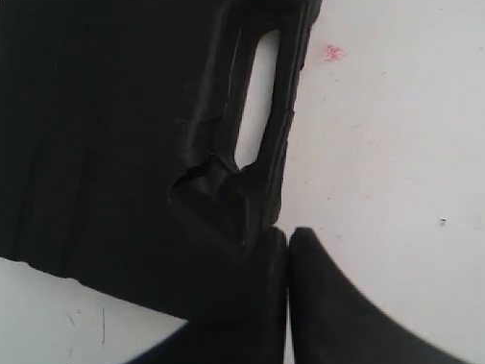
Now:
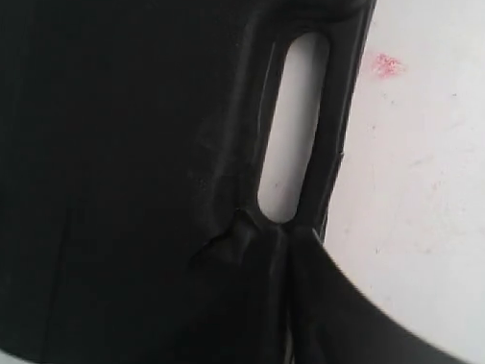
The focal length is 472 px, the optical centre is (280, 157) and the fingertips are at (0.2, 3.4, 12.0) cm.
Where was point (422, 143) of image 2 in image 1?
[360, 110]
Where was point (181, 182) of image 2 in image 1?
[169, 128]
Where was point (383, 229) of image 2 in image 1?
[333, 179]
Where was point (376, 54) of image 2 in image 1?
[324, 44]
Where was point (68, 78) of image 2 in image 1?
[90, 53]
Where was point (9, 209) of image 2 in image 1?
[44, 153]
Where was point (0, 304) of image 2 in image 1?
[34, 230]
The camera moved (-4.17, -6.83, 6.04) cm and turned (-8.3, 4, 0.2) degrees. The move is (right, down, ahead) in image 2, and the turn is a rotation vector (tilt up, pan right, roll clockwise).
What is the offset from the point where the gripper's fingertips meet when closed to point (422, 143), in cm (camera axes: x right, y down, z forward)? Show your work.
In image 1: (360, 110)
Lens distortion: small
Without the rotation = (360, 110) rotated by (8.3, -4, -0.2) degrees = (328, 40)
Disparity in y = 40 - 143 = -103 px
Pixels from centre = 40 - 157 = -117 px
Depth = (focal length × move down - pixels from centre × move ahead) / disparity = (472 × (-6.83) - (-117) × 6.04) / (-103) = (-3223.76 - (-706.68)) / (-103) = -2517.08 / (-103) = 24.4 cm
Right of the camera = (x - centre x) × depth / focal length = (422 - 280) × 24.4 / 472 = 7.3 cm
Down from the camera = (y - centre y) × depth / focal length = (143 - 157) × 24.4 / 472 = -0.7 cm
Offset = (right, down, depth) - fingertips = (7.3, -0.7, 24.4) - (0.2, 3.4, 12.0) = (7.1, -4.1, 12.4) cm
Between the fingers? no
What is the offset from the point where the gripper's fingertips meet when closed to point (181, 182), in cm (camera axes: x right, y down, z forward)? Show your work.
In image 1: (169, 128)
Lens distortion: small
Without the rotation = (169, 128) rotated by (8.3, -4, -0.2) degrees = (131, 57)
Disparity in y = 57 - 182 = -125 px
Pixels from centre = 57 - 157 = -100 px
Depth = (focal length × move down - pixels from centre × move ahead) / disparity = (472 × (-6.83) - (-100) × 6.04) / (-125) = (-3223.76 - (-604)) / (-125) = -2619.76 / (-125) = 21.0 cm
Right of the camera = (x - centre x) × depth / focal length = (181 - 280) × 21.0 / 472 = -4.4 cm
Down from the camera = (y - centre y) × depth / focal length = (182 - 157) × 21.0 / 472 = 1.1 cm
Offset = (right, down, depth) - fingertips = (-4.4, 1.1, 21.0) - (0.2, 3.4, 12.0) = (-4.6, -2.3, 9.0) cm
Between the fingers? no
